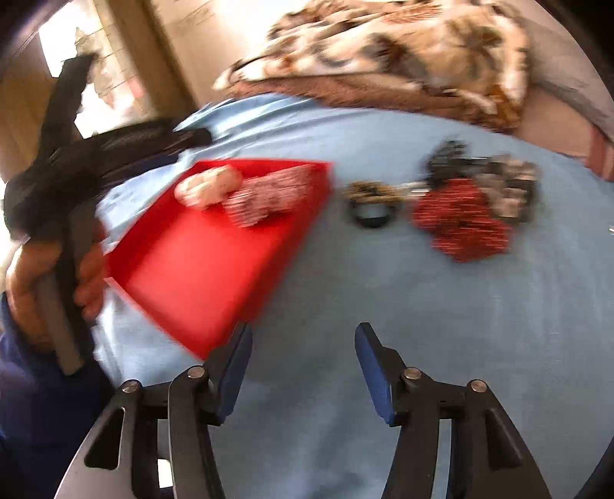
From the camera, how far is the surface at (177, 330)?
189 mm

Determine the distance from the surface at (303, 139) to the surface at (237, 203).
215 mm

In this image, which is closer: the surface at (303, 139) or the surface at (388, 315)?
the surface at (388, 315)

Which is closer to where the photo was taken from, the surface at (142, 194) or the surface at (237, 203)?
the surface at (237, 203)

